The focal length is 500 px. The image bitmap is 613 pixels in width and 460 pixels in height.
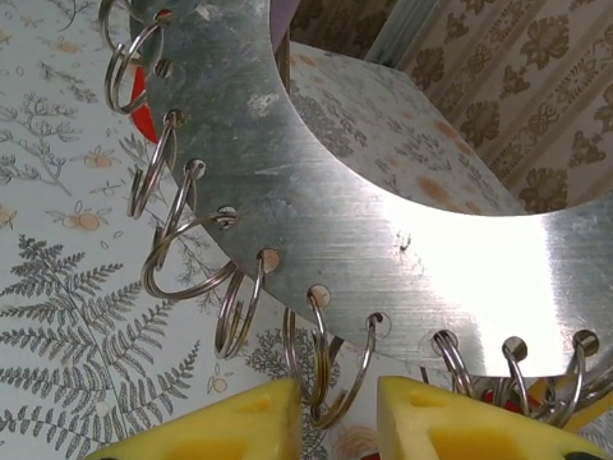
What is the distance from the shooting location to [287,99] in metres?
0.094

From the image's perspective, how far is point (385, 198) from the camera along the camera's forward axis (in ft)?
0.288

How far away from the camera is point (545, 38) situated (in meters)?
0.624

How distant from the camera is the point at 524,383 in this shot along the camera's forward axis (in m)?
0.079

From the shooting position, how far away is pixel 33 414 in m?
0.221

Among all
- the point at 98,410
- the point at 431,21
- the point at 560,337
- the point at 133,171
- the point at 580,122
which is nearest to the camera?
the point at 560,337

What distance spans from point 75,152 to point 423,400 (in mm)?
321

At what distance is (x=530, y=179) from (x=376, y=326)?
63.1 cm

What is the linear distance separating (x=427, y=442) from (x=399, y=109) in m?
0.626

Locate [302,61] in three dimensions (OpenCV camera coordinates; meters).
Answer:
(-0.005, -0.210, 0.618)

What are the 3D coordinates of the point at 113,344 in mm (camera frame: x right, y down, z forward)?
(-97, 57, 258)

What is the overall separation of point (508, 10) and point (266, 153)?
27.74 inches

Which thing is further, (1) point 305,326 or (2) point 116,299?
(1) point 305,326

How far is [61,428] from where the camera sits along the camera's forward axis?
22.1cm

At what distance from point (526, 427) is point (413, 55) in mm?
816

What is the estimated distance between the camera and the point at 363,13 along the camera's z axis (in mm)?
767

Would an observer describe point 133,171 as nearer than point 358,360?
No

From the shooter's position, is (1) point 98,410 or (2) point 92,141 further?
(2) point 92,141

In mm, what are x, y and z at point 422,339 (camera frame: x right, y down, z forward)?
(19, 18, 84)

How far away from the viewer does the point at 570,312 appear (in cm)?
7.9

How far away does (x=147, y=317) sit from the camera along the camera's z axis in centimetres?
27.7

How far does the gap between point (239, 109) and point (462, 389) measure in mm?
64

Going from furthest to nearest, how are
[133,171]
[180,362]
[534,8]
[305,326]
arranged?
1. [534,8]
2. [133,171]
3. [305,326]
4. [180,362]
